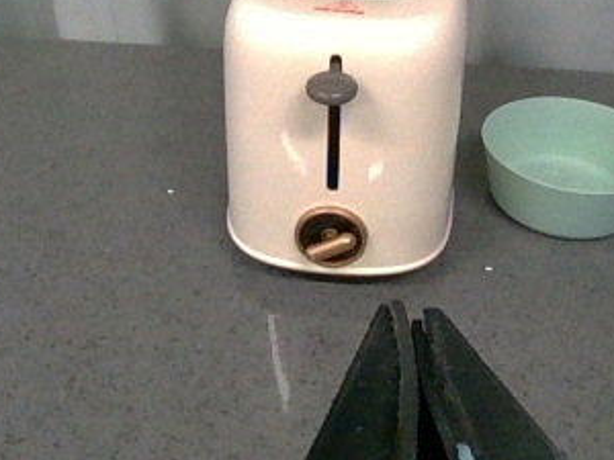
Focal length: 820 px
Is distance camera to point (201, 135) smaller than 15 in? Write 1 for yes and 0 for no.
0
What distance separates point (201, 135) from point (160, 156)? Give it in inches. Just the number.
1.6
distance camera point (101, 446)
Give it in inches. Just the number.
15.3
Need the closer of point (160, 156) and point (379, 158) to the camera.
point (379, 158)
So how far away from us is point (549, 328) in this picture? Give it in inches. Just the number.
17.7
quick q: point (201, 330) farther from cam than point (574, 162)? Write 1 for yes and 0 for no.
0
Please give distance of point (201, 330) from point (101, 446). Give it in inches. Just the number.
3.4
